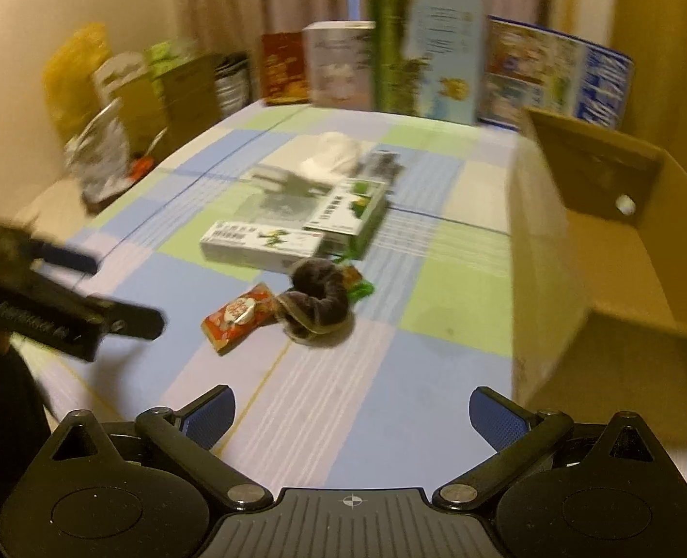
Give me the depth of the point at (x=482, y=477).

Close to 59mm.

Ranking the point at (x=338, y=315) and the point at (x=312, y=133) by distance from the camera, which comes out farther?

Probably the point at (x=312, y=133).

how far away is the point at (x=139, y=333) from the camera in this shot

Estimated at 171mm.

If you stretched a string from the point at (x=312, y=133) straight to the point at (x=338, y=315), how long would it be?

I'd say 435mm.

